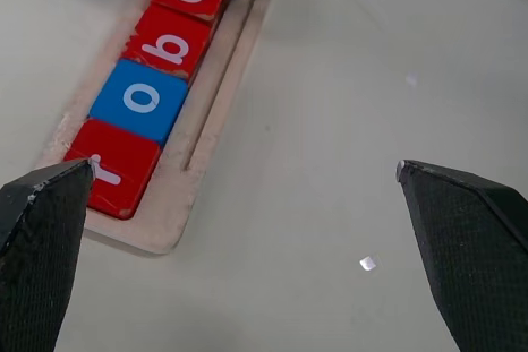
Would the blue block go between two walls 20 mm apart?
No
